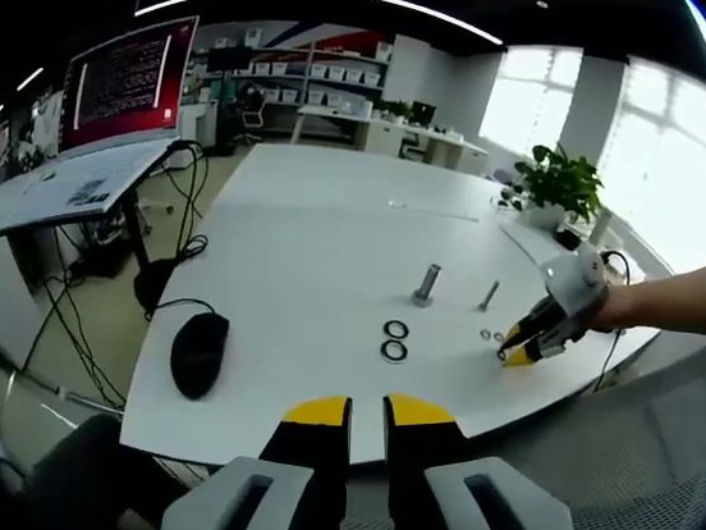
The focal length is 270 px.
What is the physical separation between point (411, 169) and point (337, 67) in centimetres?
476.6

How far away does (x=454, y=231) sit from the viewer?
0.664 m

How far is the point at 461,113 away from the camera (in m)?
4.535

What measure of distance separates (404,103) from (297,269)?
3531mm

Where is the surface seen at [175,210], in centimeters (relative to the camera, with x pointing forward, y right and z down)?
(216.7, -170.2, -53.8)

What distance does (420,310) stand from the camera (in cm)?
39.9

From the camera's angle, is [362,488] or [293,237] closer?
[362,488]

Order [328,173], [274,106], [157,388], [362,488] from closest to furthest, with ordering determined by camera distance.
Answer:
[362,488] → [157,388] → [328,173] → [274,106]

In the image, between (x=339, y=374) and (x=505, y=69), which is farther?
(x=505, y=69)

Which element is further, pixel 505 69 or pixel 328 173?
pixel 505 69

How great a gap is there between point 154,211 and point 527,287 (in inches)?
113.63

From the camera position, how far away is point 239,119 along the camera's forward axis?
12.977 feet

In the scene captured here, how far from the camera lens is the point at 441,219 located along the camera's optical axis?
2.319ft

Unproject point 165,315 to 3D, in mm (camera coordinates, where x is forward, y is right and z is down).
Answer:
(301, -257, 65)

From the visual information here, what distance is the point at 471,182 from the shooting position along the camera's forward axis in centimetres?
118.2

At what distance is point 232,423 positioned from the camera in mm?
218

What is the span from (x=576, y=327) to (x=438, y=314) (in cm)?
21.2

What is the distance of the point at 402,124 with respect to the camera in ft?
10.136

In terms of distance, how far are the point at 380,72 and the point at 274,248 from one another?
5.560 m

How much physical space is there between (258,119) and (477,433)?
17.241 ft

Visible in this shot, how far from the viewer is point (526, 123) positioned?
2909 mm

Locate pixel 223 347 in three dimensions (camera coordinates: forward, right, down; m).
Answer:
(0.276, -0.150, 0.093)

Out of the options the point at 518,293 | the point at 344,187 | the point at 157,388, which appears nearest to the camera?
the point at 157,388
